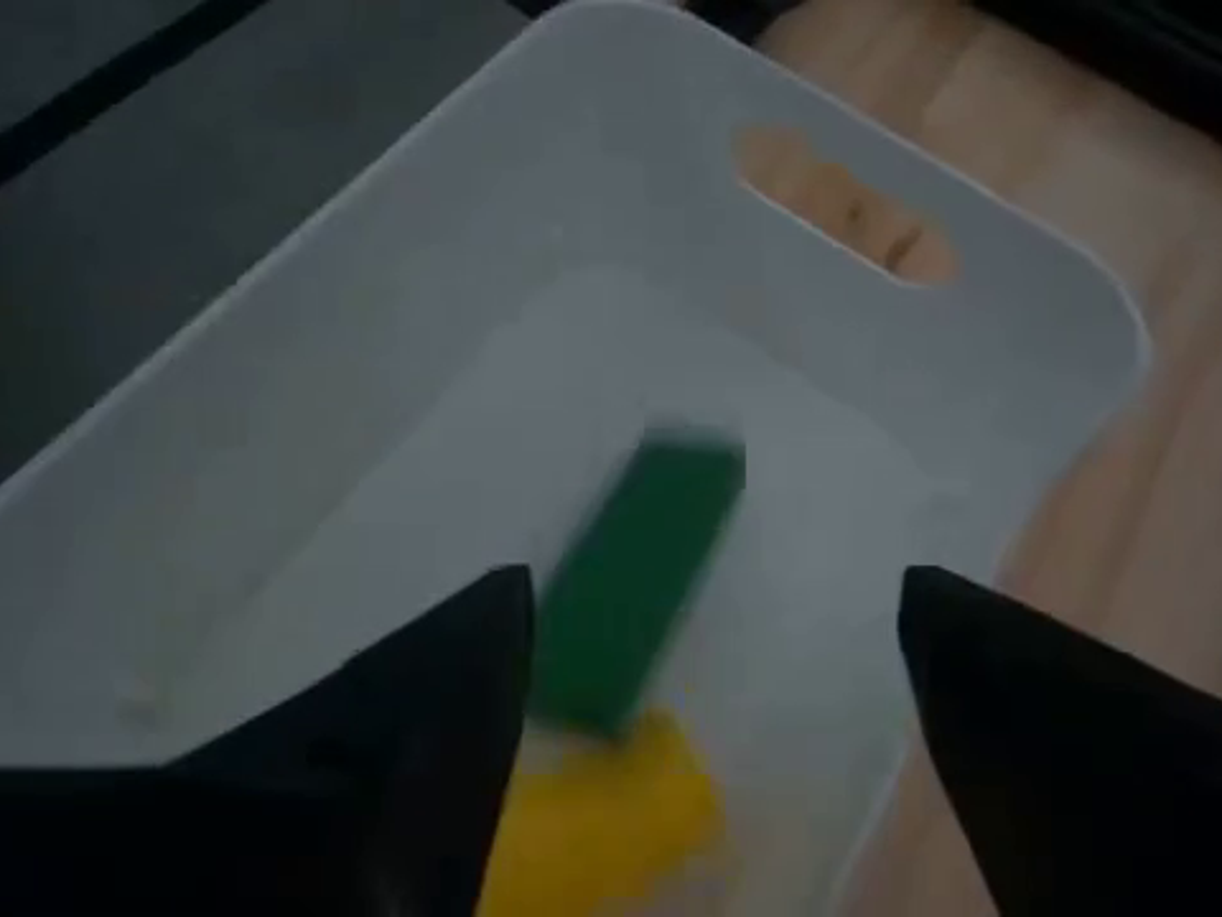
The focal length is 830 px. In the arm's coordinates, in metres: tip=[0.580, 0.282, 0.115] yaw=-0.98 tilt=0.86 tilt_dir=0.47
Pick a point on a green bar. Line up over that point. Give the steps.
Green bar: at (637, 574)
Spot straight below the gripper: (655, 721)
Gap right in the picture ≈ -0.005 m
Gap up in the picture ≈ 0.031 m
Picture right, in the arm's axes = (cos(yaw), sin(yaw)) = (cos(-0.98), sin(-0.98)) = (0.557, -0.830)
Picture up, in the arm's axes = (-sin(yaw), cos(yaw)) = (0.830, 0.557)
Move = gap right × picture right + gap up × picture up = -0.005 × (0.557, -0.830) + 0.031 × (0.830, 0.557) = (0.023, 0.021) m
Goal = tip + move = (0.580, 0.282) + (0.023, 0.021) = (0.603, 0.303) m
Distance to move = √(0.023² + 0.021²) = 0.031 m
Lined up already (within 0.02 m)? 0.031 ≥ 0.02, so no
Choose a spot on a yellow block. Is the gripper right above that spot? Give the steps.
Yellow block: at (604, 813)
Spot straight below the gripper: (655, 721)
Gap right in the picture ≈ -0.010 m
Gap up in the picture ≈ -0.019 m
Picture right, in the arm's axes = (cos(yaw), sin(yaw)) = (cos(-0.98), sin(-0.98)) = (0.557, -0.830)
Picture up, in the arm's axes = (-sin(yaw), cos(yaw)) = (0.830, 0.557)
Move = gap right × picture right + gap up × picture up = -0.010 × (0.557, -0.830) + (-0.019) × (0.830, 0.557) = (-0.021, -0.002) m
Goal = tip + move = (0.580, 0.282) + (-0.021, -0.002) = (0.559, 0.280) m
Distance to move = √((-0.021)² + (-0.002)²) = 0.021 m
Lined up (within 0.02 m)? 0.021 ≥ 0.02, so no
